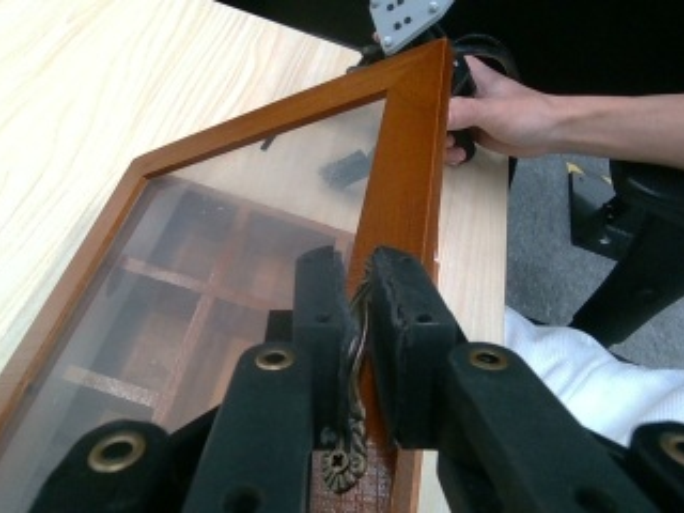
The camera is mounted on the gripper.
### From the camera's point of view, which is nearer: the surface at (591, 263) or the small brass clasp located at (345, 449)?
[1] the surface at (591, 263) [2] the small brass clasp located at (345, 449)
[2]

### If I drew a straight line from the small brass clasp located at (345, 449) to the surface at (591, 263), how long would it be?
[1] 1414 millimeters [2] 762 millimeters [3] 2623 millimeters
[1]

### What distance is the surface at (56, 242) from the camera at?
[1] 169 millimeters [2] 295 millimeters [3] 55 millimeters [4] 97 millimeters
[2]

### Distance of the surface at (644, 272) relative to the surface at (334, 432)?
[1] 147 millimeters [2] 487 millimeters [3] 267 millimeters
[2]

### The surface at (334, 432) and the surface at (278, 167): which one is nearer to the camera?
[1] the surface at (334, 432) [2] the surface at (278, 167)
[1]

